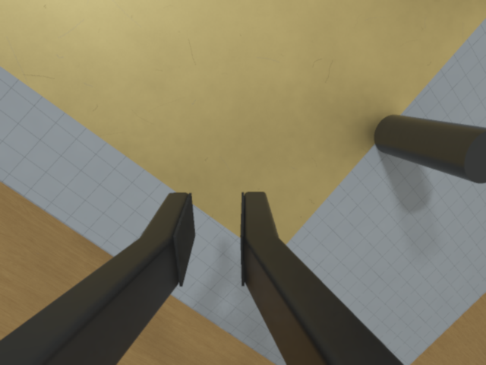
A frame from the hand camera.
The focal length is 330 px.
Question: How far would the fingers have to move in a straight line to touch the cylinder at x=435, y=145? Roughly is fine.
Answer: Looks like 6 inches.

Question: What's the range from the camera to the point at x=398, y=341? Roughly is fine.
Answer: Its depth is about 13 inches.

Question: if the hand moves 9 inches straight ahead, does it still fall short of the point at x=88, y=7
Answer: No

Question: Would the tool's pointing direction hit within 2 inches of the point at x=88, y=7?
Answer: No

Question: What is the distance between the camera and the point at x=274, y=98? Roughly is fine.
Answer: The depth is 9 inches.

